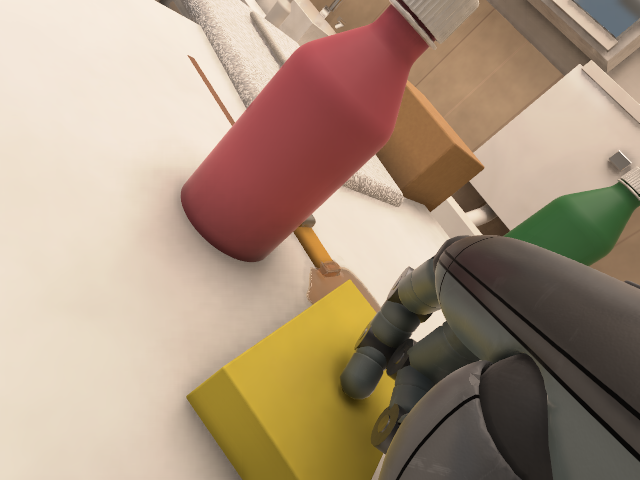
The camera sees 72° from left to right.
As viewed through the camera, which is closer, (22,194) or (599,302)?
(599,302)

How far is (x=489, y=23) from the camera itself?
6.391ft

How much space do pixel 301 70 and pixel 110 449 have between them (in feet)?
0.533

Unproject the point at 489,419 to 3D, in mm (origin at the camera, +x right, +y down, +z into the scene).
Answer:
(31, 33, 80)

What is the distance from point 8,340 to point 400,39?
7.33 inches

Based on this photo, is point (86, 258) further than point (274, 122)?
No

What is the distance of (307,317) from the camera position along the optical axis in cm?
21.1

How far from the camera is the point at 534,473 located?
0.243 ft

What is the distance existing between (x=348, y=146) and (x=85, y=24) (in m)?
0.211

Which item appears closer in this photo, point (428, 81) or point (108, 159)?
point (108, 159)

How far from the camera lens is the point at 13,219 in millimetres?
159

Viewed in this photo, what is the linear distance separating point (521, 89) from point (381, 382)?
1.991 metres

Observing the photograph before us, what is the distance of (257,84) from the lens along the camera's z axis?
0.409 meters

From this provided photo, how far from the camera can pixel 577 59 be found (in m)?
1.779

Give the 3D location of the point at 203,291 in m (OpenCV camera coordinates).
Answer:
(-0.055, 0.024, 0.206)

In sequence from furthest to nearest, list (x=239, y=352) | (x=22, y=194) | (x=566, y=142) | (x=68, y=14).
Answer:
(x=566, y=142) > (x=68, y=14) > (x=239, y=352) > (x=22, y=194)

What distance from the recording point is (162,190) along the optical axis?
0.232 meters

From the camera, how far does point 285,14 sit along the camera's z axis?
1378 mm

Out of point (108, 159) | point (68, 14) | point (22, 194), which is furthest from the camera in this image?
point (68, 14)

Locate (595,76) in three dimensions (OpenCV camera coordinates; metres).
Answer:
(0.990, -0.587, 1.569)

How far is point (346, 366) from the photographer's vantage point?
199mm

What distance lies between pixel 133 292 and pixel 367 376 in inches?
4.15

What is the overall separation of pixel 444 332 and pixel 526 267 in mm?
72
